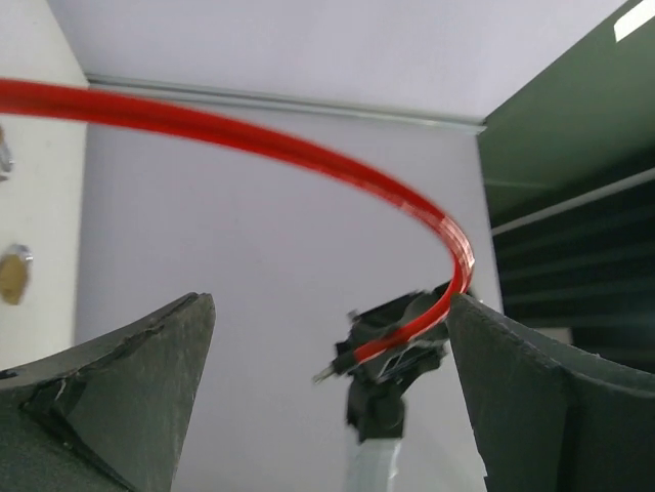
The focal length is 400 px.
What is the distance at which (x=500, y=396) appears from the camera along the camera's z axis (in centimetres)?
10.0

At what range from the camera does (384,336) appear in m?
0.358

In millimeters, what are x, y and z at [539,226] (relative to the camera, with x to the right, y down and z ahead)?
(1496, -170, 2817)

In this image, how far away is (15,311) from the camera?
491 mm

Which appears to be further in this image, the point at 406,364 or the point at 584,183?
the point at 584,183

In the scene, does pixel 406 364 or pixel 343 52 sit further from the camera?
pixel 343 52

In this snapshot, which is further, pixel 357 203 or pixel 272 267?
pixel 357 203

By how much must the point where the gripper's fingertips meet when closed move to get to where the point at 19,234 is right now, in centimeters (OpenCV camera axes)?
(-38.9, -3.8, 35.2)

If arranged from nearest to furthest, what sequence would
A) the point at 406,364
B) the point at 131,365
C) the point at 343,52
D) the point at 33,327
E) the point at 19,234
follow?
the point at 131,365 < the point at 406,364 < the point at 19,234 < the point at 33,327 < the point at 343,52

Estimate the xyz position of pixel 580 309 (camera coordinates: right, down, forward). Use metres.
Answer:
(1.595, 0.371, 2.508)

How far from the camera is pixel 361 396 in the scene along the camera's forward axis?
499 millimetres

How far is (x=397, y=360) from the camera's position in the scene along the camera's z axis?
40.4cm

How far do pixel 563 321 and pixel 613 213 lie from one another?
29.49 inches

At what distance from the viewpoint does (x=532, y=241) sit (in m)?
2.873

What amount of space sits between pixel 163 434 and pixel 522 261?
3.192m

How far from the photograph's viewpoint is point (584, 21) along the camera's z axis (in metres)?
0.754

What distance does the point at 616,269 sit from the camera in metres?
2.310

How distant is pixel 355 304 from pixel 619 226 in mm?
2171

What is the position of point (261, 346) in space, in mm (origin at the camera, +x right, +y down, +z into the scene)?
(-136, 197, 818)

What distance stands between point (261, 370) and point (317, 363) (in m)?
0.118

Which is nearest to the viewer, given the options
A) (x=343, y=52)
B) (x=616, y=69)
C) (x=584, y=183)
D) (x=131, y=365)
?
(x=131, y=365)

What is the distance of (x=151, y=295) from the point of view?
782mm

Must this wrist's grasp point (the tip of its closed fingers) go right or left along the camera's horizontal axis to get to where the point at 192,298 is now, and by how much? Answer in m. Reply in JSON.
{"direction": "left", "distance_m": 0.044}

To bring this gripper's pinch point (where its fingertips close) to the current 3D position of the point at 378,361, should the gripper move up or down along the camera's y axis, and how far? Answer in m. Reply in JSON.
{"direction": "down", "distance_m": 0.086}

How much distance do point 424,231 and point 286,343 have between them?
423 millimetres

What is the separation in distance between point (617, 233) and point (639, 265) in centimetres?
22.2

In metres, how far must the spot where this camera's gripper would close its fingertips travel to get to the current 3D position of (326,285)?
0.733
